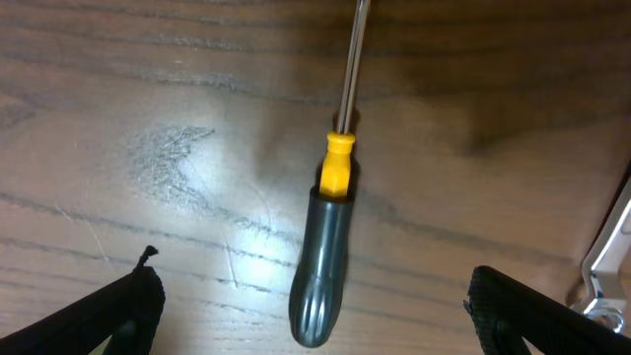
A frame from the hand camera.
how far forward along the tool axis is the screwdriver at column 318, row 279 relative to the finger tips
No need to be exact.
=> around 0.03 m
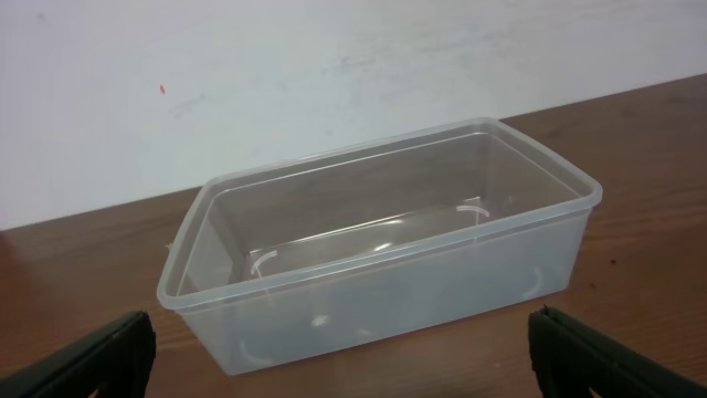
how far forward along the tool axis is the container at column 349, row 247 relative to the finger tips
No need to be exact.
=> around 0.27 m
